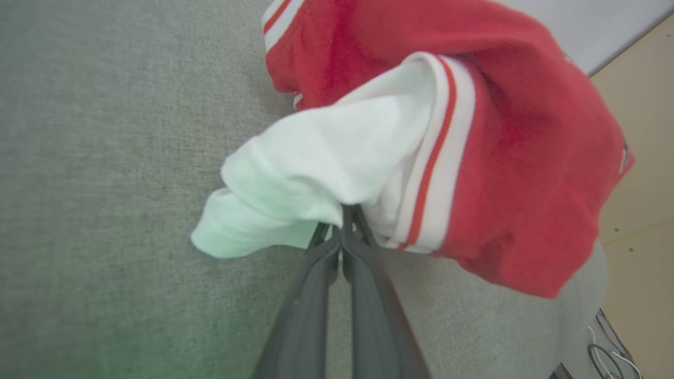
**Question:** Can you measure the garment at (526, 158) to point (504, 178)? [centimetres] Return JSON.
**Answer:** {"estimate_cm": 0.9}

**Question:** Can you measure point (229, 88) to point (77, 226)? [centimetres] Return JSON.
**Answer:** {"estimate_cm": 9.5}

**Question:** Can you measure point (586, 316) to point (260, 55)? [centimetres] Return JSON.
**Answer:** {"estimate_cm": 41.4}

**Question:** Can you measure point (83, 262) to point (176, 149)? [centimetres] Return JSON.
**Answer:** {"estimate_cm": 5.4}

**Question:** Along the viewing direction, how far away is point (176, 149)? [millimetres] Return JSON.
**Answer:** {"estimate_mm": 109}

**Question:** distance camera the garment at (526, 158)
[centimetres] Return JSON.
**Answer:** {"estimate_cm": 8.5}

